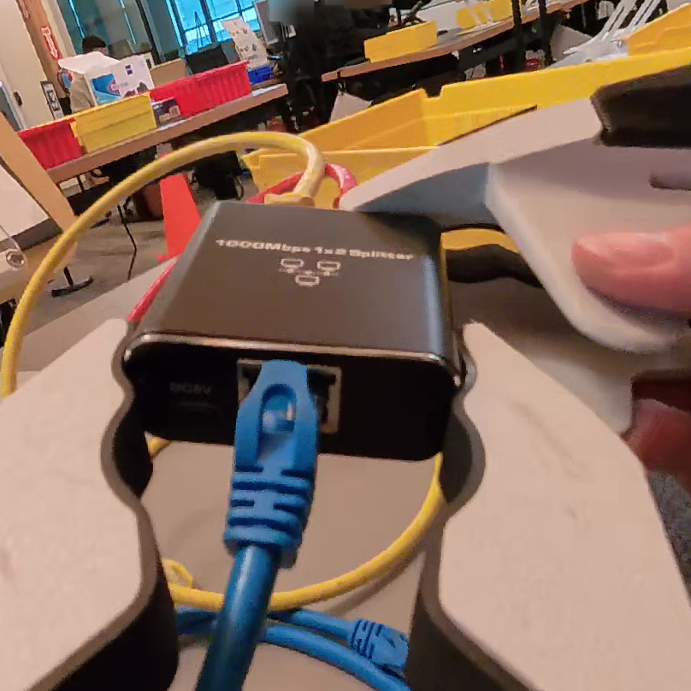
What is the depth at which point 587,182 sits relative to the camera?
0.147 m

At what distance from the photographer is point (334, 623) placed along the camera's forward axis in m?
0.225

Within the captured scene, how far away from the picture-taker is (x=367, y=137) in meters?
0.670

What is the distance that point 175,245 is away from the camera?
367.8 centimetres

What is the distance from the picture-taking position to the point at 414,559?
254 millimetres

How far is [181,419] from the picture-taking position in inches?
4.57
